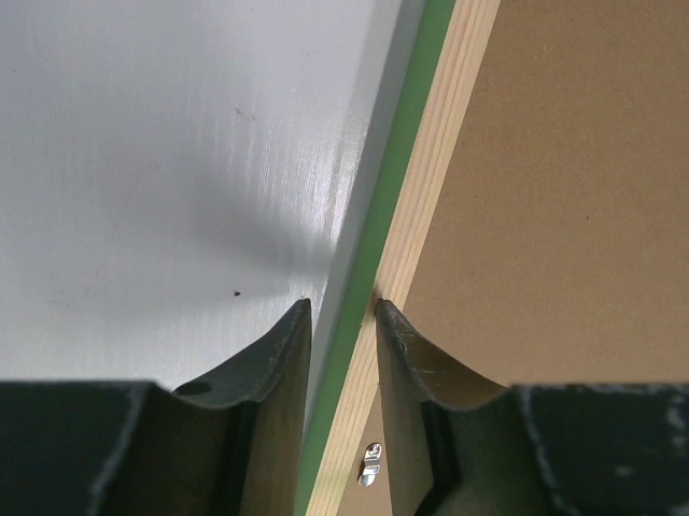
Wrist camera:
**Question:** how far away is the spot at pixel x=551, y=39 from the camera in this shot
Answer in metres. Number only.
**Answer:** 0.148

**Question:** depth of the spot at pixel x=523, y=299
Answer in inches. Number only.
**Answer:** 7.2

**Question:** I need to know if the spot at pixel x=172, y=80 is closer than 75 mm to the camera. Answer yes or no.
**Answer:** no

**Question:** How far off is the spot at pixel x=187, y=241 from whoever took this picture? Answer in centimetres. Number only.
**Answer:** 13.5

